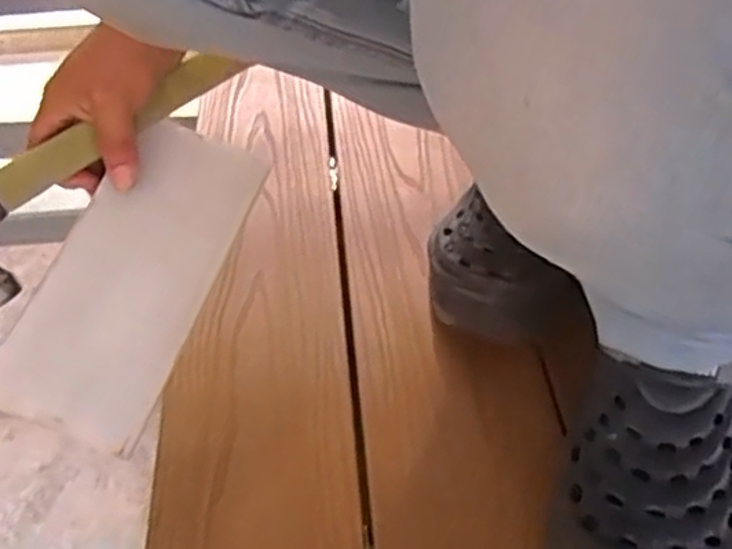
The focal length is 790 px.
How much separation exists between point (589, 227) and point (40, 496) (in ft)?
2.06

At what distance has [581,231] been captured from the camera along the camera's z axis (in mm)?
192

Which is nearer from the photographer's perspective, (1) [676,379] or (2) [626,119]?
(2) [626,119]

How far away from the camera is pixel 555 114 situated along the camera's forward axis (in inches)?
6.42

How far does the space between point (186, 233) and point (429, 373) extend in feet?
0.67

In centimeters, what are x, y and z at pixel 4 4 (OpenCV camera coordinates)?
(-69.6, -51.9, 150.2)

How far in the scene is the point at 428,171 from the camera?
0.76 m

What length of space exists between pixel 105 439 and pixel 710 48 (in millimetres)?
429

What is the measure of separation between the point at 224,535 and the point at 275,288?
0.22m

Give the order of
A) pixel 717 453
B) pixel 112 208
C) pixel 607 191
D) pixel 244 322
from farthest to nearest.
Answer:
pixel 244 322, pixel 112 208, pixel 717 453, pixel 607 191

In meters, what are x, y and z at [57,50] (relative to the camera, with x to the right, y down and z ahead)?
(-0.425, -0.309, 1.076)

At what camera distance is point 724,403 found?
0.48 meters

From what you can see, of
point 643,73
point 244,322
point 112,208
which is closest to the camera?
point 643,73

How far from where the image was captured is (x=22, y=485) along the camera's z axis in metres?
0.69

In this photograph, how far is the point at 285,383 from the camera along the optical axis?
59.3 cm

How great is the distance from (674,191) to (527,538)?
384 millimetres

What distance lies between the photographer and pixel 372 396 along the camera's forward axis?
1.898 ft

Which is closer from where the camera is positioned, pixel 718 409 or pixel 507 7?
pixel 507 7

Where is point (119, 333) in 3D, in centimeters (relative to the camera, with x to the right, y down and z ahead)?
(-15.9, 3.8, 50.8)

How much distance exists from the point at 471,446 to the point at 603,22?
44.2cm

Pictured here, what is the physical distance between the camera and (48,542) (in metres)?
0.65

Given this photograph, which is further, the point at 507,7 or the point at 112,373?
the point at 112,373

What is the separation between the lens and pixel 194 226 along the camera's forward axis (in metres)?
0.55
